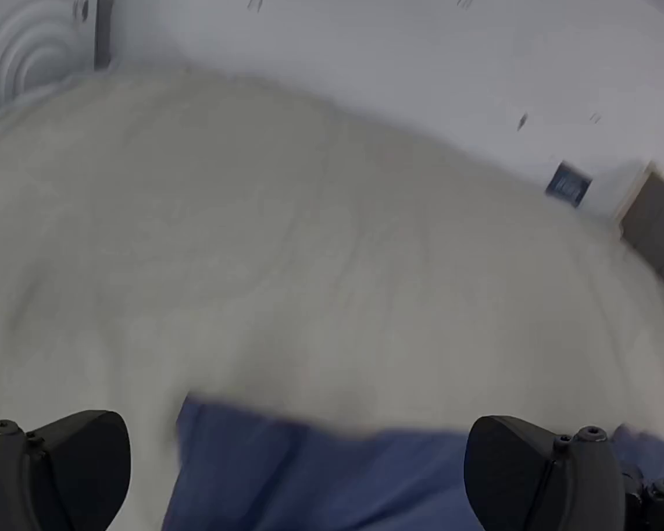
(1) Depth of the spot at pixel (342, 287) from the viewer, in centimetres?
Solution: 37.8
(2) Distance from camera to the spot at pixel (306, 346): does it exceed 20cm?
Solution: yes
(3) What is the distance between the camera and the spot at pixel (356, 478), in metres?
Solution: 0.230
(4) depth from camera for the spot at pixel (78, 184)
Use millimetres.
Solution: 361
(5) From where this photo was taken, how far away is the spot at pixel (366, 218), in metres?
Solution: 0.498
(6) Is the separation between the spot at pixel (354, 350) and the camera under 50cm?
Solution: yes
